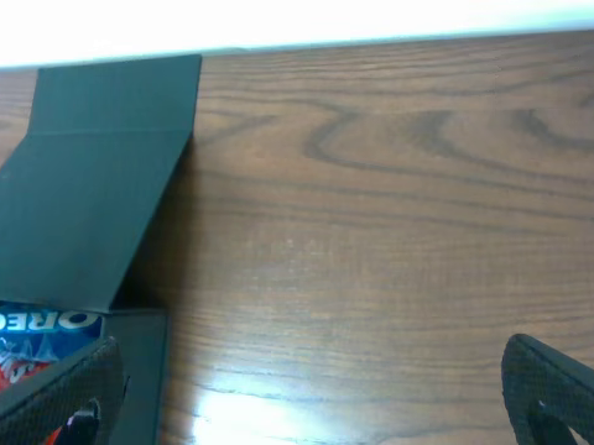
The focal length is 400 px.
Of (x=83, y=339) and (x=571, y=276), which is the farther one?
(x=83, y=339)

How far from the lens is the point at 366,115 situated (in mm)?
338

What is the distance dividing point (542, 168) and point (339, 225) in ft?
0.522

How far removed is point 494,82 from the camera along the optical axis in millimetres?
313

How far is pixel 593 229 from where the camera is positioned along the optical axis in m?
0.279

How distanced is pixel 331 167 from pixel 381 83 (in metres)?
0.084

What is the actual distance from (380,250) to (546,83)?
0.182 m

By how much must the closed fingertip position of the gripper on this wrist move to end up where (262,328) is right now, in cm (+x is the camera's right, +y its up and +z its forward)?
(-3.0, -5.4, 24.0)

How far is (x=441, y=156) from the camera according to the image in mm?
316

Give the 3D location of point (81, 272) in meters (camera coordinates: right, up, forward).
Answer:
(-0.164, -0.038, 0.307)

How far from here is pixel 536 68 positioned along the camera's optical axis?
306 millimetres

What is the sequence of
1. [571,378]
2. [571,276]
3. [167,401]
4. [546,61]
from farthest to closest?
[167,401] > [546,61] > [571,276] > [571,378]

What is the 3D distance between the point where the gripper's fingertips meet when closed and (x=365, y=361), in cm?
23.1

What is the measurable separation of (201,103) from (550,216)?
1.028 ft

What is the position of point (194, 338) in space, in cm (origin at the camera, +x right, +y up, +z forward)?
(-8.8, -10.0, 35.0)

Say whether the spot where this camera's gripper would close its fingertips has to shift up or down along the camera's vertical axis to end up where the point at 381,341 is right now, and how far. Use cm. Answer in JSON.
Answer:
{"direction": "down", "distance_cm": 5.8}

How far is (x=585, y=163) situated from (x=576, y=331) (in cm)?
12.2

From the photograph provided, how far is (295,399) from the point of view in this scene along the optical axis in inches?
12.56

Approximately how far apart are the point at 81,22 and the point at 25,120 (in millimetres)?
124

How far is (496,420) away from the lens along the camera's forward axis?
0.278 meters

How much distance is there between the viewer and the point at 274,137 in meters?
0.358

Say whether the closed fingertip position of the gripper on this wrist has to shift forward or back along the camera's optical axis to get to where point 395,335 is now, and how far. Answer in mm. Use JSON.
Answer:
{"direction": "forward", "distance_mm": 211}

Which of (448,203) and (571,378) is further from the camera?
(448,203)

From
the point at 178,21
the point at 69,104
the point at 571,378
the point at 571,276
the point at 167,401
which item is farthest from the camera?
the point at 69,104

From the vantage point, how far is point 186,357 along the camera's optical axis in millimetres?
350

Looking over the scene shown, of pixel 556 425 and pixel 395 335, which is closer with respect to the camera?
pixel 556 425

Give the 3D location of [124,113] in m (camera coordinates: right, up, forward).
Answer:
(-0.174, 0.110, 0.406)
